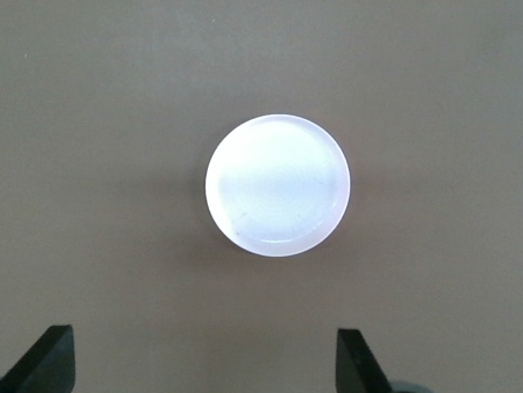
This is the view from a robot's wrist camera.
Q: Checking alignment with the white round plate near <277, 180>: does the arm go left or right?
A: right
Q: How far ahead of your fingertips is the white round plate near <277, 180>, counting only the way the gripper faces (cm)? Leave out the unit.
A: 42.5
